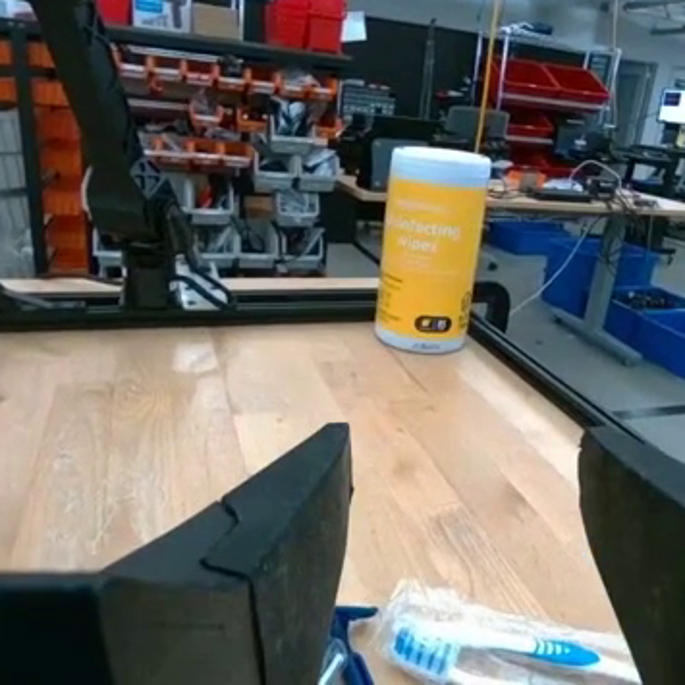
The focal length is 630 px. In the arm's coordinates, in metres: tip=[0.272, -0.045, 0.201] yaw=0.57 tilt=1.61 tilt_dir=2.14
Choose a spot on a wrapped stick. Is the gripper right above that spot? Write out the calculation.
Wrapped stick: at (494, 653)
Going straight down, the gripper lands: below the image
Offset right in the image ≈ 0.053 m
Offset up in the image ≈ 0.153 m
Image right, in the arm's axes = (cos(yaw), sin(yaw)) = (cos(0.57), sin(0.57)) = (0.842, 0.540)
Image up, in the arm's axes = (-sin(yaw), cos(yaw)) = (-0.540, 0.842)
Move = offset right × image right + offset up × image up = 0.053 × (0.842, 0.540) + 0.153 × (-0.540, 0.842) = (-0.038, 0.157) m
Goal = tip + move = (0.272, -0.045) + (-0.038, 0.157) = (0.234, 0.112) m
Length of the move = √((-0.038)² + 0.157²) = 0.162 m
Lined up (within 0.02 m)? 0.162 ≥ 0.02, so no
